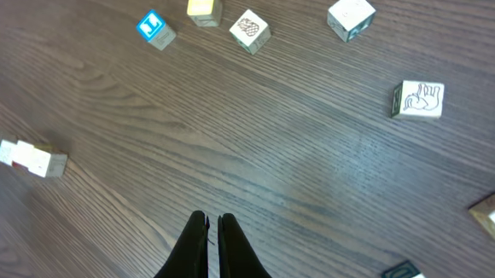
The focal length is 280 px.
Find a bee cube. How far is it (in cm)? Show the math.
Pixel: (204, 10)
Endpoints: (188, 7), (222, 7)
Size in the image = 222 - 188 = 34 px
Actual size ≈ 4.0 cm
Depth = focal length * actual size / size in the image = 280 * 4.0 / 34 = 32.9 cm
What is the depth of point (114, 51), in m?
0.377
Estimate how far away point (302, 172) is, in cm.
28.1
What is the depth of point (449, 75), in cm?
25.2
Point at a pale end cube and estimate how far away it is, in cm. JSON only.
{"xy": [351, 15], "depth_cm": 25.7}
